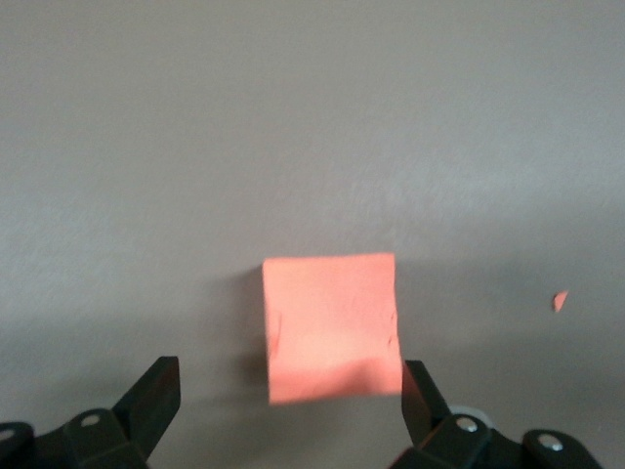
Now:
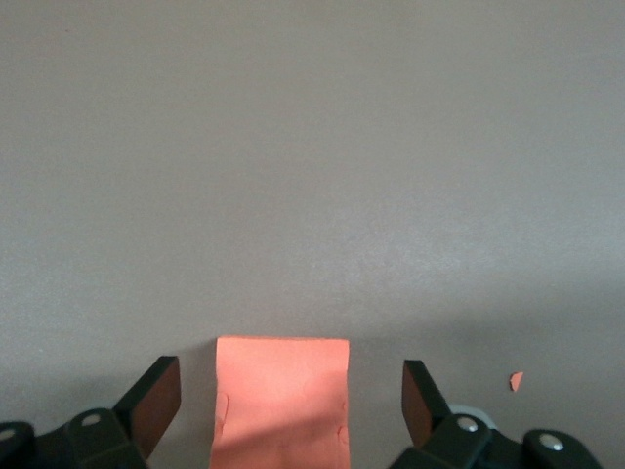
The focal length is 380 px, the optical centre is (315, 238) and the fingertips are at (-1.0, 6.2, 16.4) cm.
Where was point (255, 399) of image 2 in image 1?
[306, 315]
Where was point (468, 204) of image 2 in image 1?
[516, 120]
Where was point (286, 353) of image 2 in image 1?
[332, 270]
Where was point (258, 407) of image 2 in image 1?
[310, 323]
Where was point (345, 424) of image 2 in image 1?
[395, 336]
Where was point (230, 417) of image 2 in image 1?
[284, 333]
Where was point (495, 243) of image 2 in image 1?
[545, 161]
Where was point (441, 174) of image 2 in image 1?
[488, 88]
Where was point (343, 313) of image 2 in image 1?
[384, 234]
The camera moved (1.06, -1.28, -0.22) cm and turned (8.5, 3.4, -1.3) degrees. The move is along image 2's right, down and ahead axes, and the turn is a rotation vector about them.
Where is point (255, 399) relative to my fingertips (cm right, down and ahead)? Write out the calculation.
Same point in image 1: (306, 315)
Lens distortion: small
Without the rotation = (306, 315) rotated by (-8.5, -3.4, 1.3) degrees = (280, 376)
Shift in x = 280 - 255 = 25 px
Pixels from centre = 280 - 315 = -35 px
Depth = (focal length × move right - pixels from centre × move ahead) / shift = (380 × 1.06 - (-35) × (-0.22)) / 25 = (402.8 - 7.7) / 25 = 395.1 / 25 = 15.8 cm
Right of the camera = (x - centre x) × depth / focal length = (255 - 315) × 15.8 / 380 = -2.5 cm
Down from the camera = (y - centre y) × depth / focal length = (399 - 238) × 15.8 / 380 = 6.7 cm
From the fingertips = (right, down, depth) - fingertips = (-2.5, 6.7, 15.8) - (-1.0, 6.2, 16.4) = (-1.5, 0.5, -0.6) cm
Between the fingers? yes
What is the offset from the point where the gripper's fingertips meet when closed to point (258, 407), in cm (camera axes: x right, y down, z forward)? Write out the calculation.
Same point in image 1: (310, 323)
Lens distortion: small
Without the rotation = (310, 323) rotated by (-8.5, -3.4, 1.3) degrees = (284, 385)
Shift in x = 284 - 258 = 26 px
Pixels from centre = 284 - 315 = -31 px
Depth = (focal length × move right - pixels from centre × move ahead) / shift = (380 × 1.06 - (-31) × (-0.22)) / 26 = (402.8 - 6.82) / 26 = 395.98 / 26 = 15.2 cm
Right of the camera = (x - centre x) × depth / focal length = (258 - 315) × 15.2 / 380 = -2.3 cm
Down from the camera = (y - centre y) × depth / focal length = (407 - 238) × 15.2 / 380 = 6.8 cm
From the fingertips = (right, down, depth) - fingertips = (-2.3, 6.8, 15.2) - (-1.0, 6.2, 16.4) = (-1.3, 0.6, -1.2) cm
Between the fingers? yes
